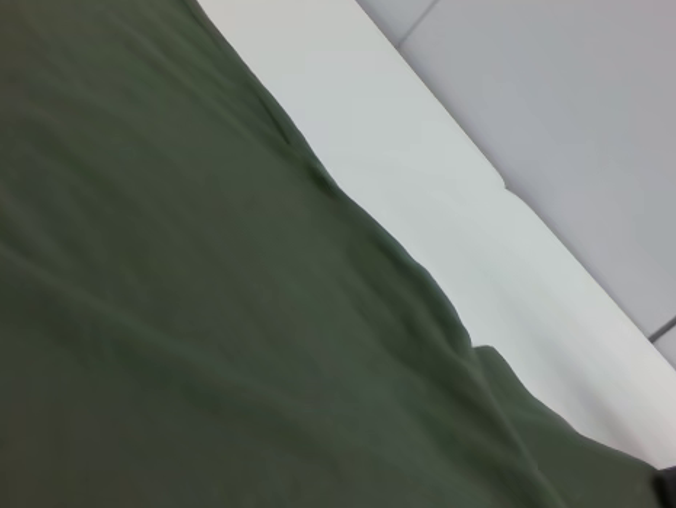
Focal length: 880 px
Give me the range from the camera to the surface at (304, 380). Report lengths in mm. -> Maybe 380 millimeters.
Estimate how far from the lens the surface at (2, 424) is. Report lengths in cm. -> The camera is 26.2 centimeters from the surface at (2, 424).
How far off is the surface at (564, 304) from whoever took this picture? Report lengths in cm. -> 69.0 centimeters.
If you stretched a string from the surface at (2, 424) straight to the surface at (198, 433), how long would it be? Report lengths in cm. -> Close to 7.4 centimeters.
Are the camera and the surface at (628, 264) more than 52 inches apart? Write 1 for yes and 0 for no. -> 0
